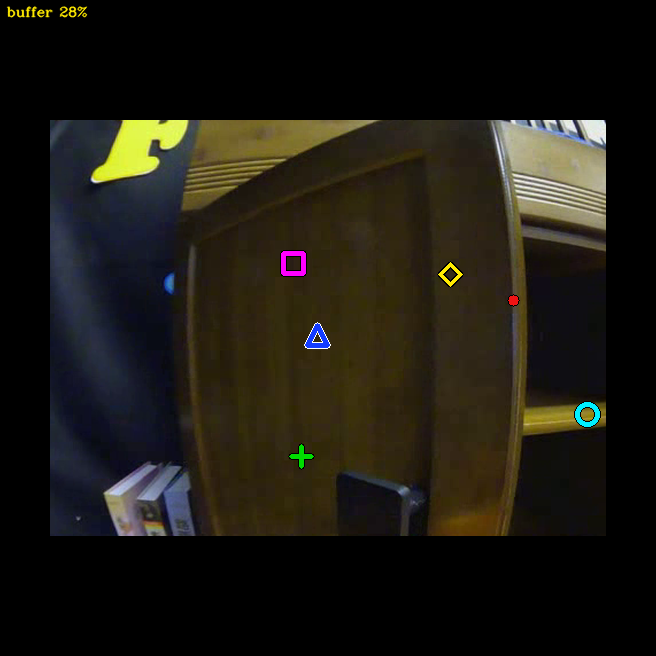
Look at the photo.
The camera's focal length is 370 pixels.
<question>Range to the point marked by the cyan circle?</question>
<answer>345 millimetres</answer>
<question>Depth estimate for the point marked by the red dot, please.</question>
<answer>128 millimetres</answer>
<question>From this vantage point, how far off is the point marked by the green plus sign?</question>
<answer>216 millimetres</answer>
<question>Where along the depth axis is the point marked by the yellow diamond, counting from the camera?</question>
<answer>150 millimetres</answer>
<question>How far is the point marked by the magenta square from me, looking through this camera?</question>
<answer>222 millimetres</answer>
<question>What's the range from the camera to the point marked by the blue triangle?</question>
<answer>208 millimetres</answer>
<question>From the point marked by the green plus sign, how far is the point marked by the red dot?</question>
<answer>162 millimetres</answer>
